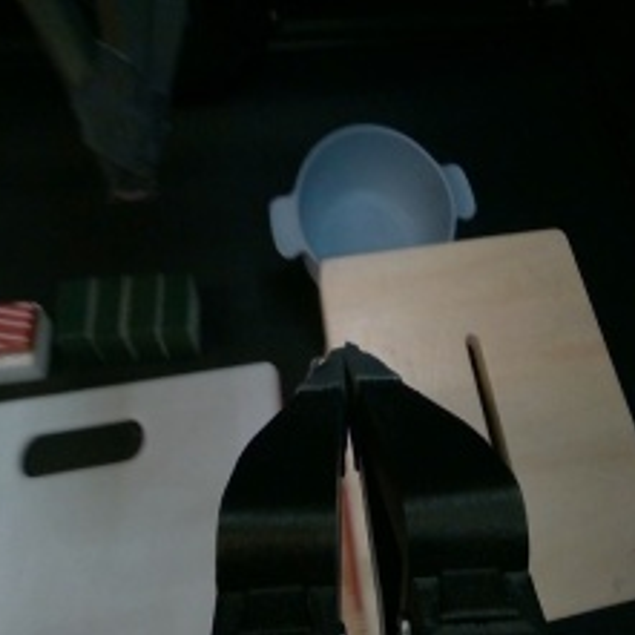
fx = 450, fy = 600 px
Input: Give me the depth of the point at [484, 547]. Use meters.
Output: 0.071
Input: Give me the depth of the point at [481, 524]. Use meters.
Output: 0.071
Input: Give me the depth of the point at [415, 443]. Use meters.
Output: 0.084
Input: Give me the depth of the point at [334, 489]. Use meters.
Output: 0.074
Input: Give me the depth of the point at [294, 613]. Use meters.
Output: 0.069
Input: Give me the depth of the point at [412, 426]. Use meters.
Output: 0.089
